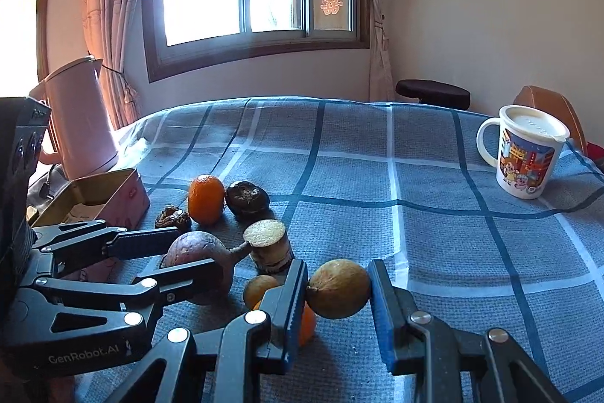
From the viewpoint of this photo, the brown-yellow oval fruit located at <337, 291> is 10.0 centimeters away.
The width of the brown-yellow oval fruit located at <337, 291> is 2.5 centimeters.
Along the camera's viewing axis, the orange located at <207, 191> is 22.1 centimeters out.
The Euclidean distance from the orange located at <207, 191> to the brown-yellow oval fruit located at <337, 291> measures 17.4 centimeters.
